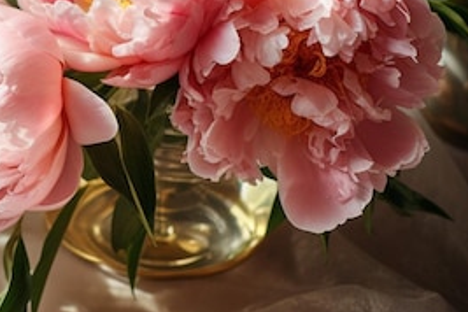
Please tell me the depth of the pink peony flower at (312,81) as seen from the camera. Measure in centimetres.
about 94.7 centimetres

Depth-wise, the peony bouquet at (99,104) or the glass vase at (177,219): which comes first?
the peony bouquet

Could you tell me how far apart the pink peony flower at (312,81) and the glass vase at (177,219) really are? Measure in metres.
about 0.222 metres

